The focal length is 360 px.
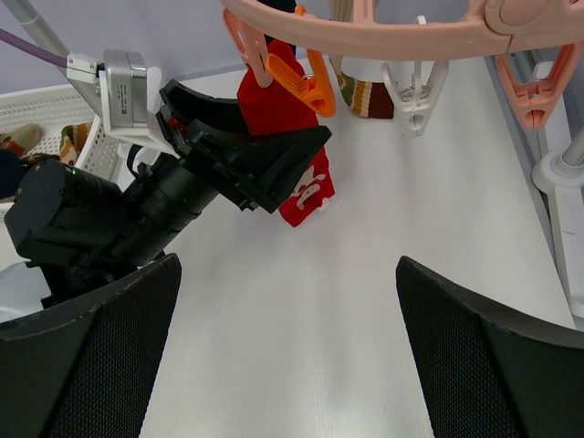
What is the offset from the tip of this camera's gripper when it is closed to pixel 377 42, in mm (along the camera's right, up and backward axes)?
(39, 95, -5)

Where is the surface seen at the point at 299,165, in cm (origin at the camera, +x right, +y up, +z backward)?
(0.5, 4.5, -30.2)

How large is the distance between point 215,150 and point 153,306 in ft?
0.497

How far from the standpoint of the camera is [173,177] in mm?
271

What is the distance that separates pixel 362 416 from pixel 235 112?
33.7 centimetres

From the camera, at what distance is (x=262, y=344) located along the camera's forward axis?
433 millimetres

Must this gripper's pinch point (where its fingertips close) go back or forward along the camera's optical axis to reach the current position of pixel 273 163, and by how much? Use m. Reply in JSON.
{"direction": "forward", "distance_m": 0.137}

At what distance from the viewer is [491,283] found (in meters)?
0.410

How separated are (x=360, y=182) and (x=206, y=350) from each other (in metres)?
0.302

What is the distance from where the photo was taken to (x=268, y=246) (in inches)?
19.26

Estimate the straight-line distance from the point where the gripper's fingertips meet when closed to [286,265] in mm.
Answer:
326

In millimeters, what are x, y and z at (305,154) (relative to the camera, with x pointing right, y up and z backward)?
(10, 54, -300)

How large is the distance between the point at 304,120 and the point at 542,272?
329 millimetres

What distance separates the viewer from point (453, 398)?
9.6 centimetres

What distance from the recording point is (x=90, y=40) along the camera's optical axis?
64.2cm

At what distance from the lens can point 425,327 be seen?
0.380 feet

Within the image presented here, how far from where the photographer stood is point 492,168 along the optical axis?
1.551 ft

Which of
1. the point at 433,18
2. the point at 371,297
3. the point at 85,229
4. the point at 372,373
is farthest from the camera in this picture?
the point at 433,18

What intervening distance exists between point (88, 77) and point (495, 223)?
1.469 feet

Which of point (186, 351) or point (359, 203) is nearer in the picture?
point (186, 351)

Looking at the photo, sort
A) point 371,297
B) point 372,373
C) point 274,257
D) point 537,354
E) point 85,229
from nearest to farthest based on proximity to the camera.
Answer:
point 537,354 < point 85,229 < point 372,373 < point 371,297 < point 274,257

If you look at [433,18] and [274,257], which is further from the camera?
[433,18]

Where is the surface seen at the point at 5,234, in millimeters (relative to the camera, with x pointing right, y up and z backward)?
(-487, -27, -598)

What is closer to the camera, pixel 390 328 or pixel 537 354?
pixel 537 354

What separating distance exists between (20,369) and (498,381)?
0.093 m

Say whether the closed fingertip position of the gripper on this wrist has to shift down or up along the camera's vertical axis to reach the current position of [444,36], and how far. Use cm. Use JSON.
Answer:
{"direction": "up", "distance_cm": 9.5}

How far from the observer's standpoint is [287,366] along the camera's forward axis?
0.416 m
